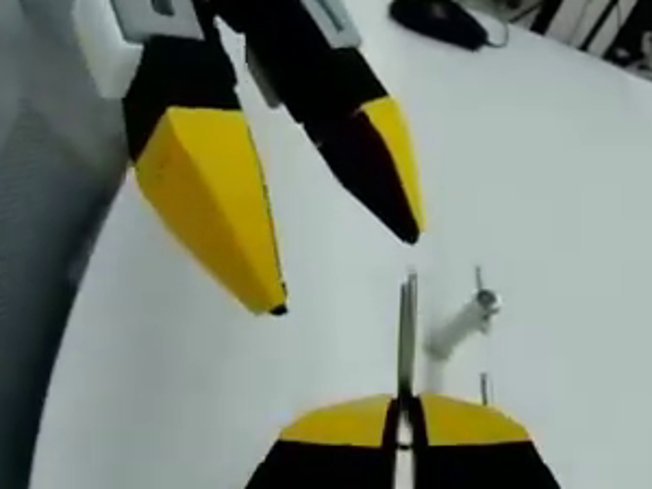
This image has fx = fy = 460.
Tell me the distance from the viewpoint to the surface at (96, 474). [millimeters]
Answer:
184 millimeters
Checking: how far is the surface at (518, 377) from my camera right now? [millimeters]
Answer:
252 millimeters
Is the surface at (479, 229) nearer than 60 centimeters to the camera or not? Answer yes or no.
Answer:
yes
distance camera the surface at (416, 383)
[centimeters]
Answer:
24.1 centimeters
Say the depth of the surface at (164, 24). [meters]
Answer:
0.098 meters
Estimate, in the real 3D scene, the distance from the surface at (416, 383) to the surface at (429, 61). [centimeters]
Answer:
30.8 centimeters
